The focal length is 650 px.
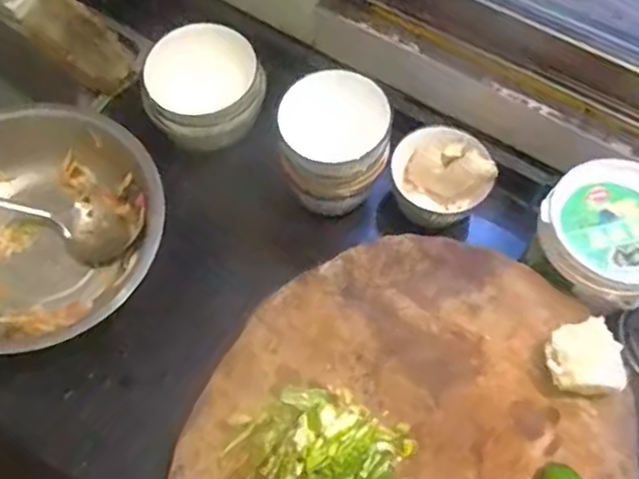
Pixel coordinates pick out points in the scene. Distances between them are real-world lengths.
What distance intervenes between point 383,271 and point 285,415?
6.55 inches

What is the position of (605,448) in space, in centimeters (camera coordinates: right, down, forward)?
(23.8, 17.5, 55.6)

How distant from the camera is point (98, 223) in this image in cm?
71.3

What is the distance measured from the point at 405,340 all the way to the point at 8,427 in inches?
16.55

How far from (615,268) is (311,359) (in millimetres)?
282

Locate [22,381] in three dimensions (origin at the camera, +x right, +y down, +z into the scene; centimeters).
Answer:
(-31.7, 15.1, 66.7)

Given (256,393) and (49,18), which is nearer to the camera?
(256,393)

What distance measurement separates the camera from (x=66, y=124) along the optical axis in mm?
718

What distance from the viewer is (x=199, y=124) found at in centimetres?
73.4

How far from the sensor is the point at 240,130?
0.75 m

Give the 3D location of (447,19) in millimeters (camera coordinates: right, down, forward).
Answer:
(137, -238, 729)

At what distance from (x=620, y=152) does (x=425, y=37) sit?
240 millimetres

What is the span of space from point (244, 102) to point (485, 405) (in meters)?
0.41

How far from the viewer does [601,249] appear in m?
0.60

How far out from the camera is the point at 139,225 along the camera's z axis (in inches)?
27.41

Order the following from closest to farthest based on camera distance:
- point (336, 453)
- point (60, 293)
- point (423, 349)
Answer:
point (336, 453) < point (423, 349) < point (60, 293)

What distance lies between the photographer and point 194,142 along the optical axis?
2.420 feet

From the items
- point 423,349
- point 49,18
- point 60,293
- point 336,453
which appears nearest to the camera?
point 336,453

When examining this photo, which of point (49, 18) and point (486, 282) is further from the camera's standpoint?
point (49, 18)

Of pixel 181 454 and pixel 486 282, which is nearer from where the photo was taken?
pixel 181 454

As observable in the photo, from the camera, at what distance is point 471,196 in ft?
2.32

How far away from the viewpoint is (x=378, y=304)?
2.010ft

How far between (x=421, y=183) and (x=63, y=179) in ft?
1.35
